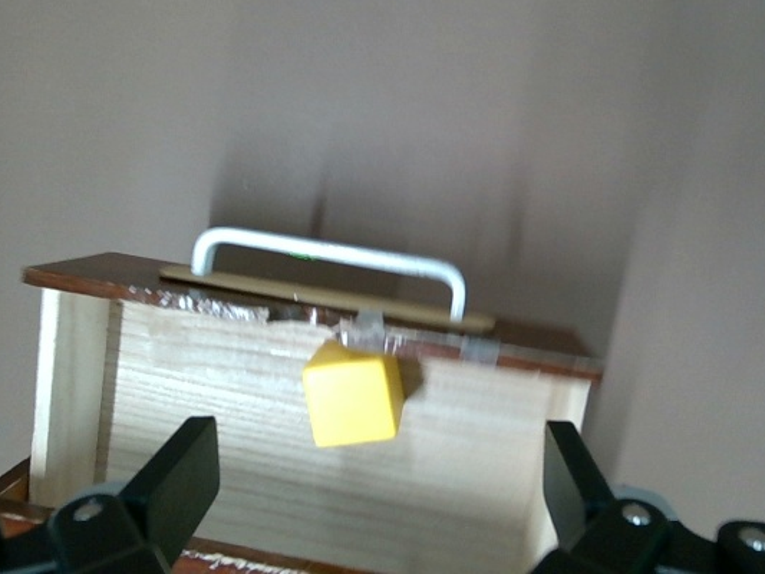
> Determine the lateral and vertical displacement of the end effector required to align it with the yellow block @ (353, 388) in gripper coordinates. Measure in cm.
2.8 cm to the left / 5.0 cm down
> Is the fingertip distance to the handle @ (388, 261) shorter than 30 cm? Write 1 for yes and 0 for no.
1
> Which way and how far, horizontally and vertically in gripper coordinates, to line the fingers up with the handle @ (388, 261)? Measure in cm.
0.8 cm to the left / 2.2 cm up
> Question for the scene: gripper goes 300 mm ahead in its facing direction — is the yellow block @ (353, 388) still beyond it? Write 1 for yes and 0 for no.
0
